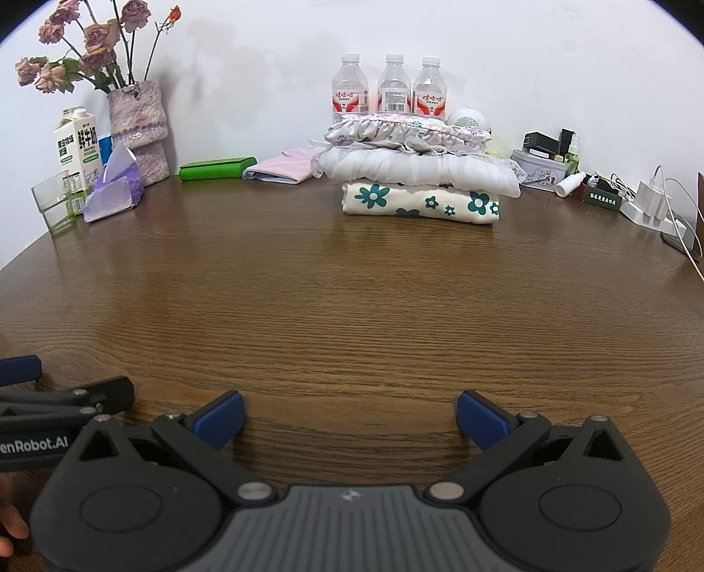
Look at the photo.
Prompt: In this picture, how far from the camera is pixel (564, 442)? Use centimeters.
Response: about 7.1 cm

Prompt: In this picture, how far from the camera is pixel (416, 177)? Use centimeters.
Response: about 31.1 cm

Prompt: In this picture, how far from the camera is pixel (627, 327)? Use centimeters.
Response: about 20.5 cm

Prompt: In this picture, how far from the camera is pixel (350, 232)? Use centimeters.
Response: about 31.8 cm

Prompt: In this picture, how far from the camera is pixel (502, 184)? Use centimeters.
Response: about 29.6 cm

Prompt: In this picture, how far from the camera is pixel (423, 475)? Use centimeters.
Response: about 12.9 cm

